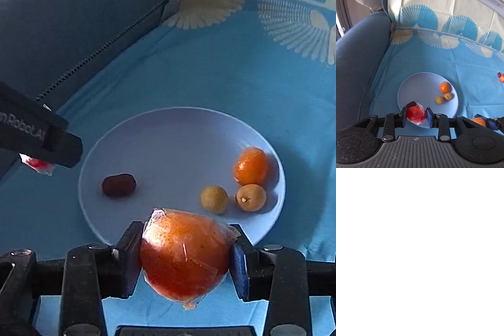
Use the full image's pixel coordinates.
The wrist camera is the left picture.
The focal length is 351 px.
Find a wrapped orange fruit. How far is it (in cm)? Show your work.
Location: (184, 257)
Endpoints: (142, 234), (224, 276)
Size in pixels = √((224 - 142)² + (276 - 234)²) = 92 px
Real size ≈ 3.2 cm
Distance from the camera = focal length × real size / size in pixels = 351 × 3.2 / 92 = 12.2 cm
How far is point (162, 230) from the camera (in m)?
0.118
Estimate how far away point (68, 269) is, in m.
0.081
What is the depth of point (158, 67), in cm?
49.7
